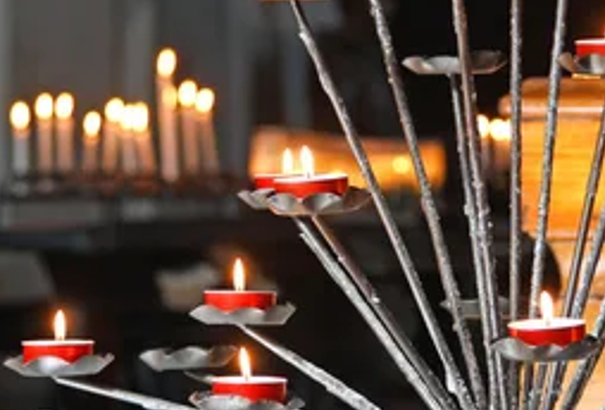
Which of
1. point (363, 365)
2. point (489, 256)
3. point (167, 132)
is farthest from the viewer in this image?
point (167, 132)

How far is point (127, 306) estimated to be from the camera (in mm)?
13408

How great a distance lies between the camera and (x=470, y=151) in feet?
13.2

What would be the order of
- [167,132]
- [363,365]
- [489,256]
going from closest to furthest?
[489,256] < [363,365] < [167,132]

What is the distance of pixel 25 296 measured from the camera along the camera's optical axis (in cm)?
1591

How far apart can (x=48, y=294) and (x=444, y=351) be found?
11386mm

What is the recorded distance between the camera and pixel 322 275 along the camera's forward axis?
1224cm

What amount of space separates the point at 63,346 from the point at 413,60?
0.42m

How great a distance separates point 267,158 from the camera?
1489 centimetres

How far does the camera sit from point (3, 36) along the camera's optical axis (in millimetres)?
16120

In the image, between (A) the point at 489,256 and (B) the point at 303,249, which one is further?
(B) the point at 303,249

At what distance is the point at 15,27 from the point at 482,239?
1221 cm

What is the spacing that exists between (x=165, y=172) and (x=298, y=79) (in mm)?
889

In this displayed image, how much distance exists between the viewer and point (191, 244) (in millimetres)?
12884

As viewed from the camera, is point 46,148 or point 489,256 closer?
point 489,256

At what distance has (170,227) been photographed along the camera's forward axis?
1287 cm

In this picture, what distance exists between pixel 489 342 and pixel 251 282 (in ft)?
26.6

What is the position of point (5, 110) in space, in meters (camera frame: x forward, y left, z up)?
(16.16, 1.07, 0.34)

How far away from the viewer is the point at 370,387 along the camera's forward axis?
11922 millimetres

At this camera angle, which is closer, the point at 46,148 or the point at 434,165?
the point at 434,165

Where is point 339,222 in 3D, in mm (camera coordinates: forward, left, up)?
(13001, -107, -52)

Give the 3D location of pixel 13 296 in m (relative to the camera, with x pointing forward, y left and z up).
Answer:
(16.03, 1.03, -0.33)

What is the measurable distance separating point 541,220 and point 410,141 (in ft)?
0.46
